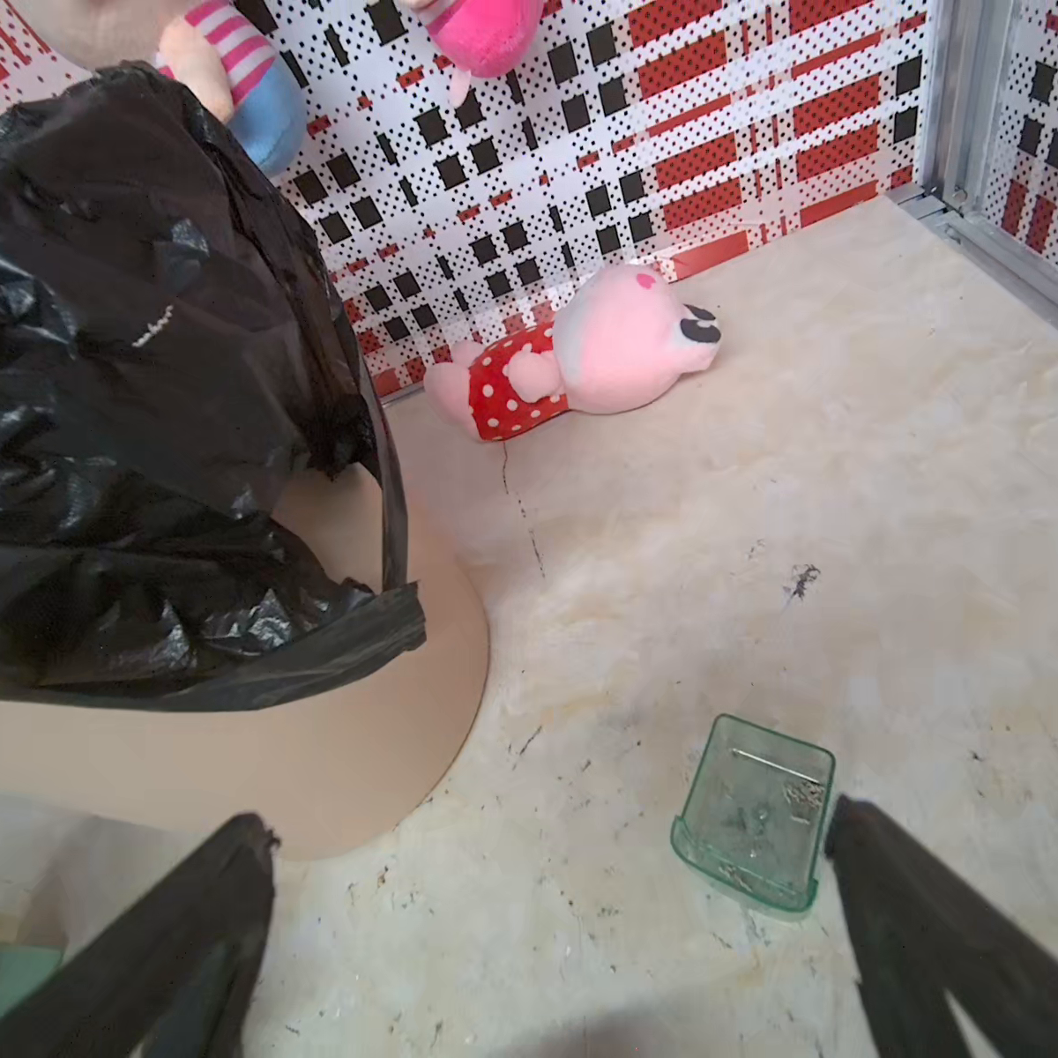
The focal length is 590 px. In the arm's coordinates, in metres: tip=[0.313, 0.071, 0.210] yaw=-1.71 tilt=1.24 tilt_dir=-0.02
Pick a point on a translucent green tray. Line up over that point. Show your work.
Translucent green tray: at (748, 824)
Spot straight below the gripper: (724, 1014)
Gap right in the image ≈ 0.024 m
Gap up in the image ≈ 0.063 m
Image right, in the arm's axes = (cos(yaw), sin(yaw)) = (cos(-1.71), sin(-1.71)) = (-0.139, -0.990)
Image up, in the arm's axes = (-sin(yaw), cos(yaw)) = (0.990, -0.139)
Move = gap right × image right + gap up × image up = 0.024 × (-0.139, -0.990) + 0.063 × (0.990, -0.139) = (0.059, -0.033) m
Target = tip + move = (0.313, 0.071) + (0.059, -0.033) = (0.372, 0.038) m
Length of the move = √(0.059² + (-0.033)²) = 0.068 m
Lined up before moving (within 0.02 m)? 0.068 ≥ 0.02, so no
